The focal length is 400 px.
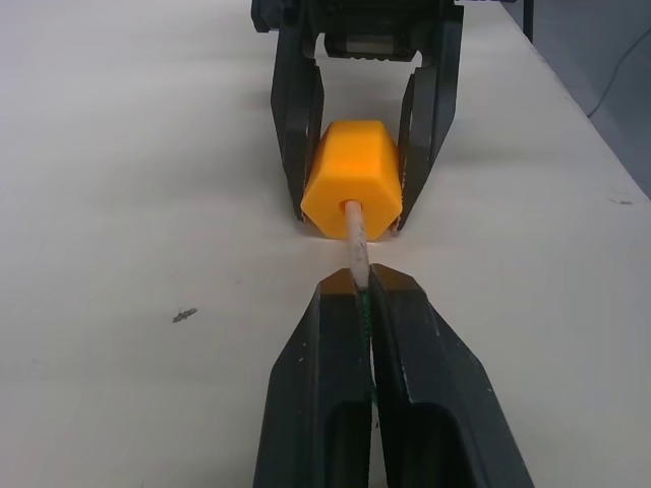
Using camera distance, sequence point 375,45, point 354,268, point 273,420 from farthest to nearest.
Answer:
point 375,45 → point 354,268 → point 273,420

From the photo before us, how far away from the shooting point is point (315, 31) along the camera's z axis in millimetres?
141

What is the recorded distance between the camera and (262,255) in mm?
128

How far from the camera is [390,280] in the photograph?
0.082 meters

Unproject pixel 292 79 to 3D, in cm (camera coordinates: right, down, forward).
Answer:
(-1.1, -5.1, 12.6)

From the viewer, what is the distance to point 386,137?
133 mm

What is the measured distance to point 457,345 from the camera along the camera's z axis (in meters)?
0.067

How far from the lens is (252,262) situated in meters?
0.127

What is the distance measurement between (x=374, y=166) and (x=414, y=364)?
7.1cm

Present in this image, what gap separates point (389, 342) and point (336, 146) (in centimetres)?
7.7

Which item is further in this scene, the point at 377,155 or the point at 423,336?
the point at 377,155

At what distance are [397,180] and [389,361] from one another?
0.074 m

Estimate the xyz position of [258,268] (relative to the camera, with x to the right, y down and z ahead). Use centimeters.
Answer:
(-2.1, 0.8, 12.5)

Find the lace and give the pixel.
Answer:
(355,239)

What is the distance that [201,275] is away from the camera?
0.124 meters

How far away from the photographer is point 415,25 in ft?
0.432

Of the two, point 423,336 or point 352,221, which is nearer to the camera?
point 423,336
